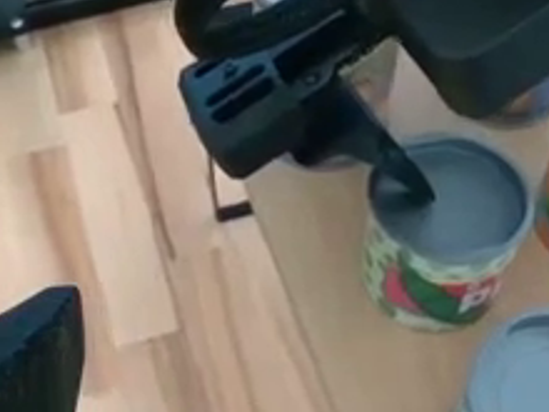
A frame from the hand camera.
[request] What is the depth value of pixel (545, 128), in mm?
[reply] Pixel (545, 128) sits about 404 millimetres away.
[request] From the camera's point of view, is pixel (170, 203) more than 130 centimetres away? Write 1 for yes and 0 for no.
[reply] 0
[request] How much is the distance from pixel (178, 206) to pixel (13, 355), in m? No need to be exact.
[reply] I'd say 0.49 metres.
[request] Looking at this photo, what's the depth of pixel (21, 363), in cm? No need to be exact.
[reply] Estimated at 8 centimetres.
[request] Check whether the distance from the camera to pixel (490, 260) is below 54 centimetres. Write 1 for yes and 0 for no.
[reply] 1
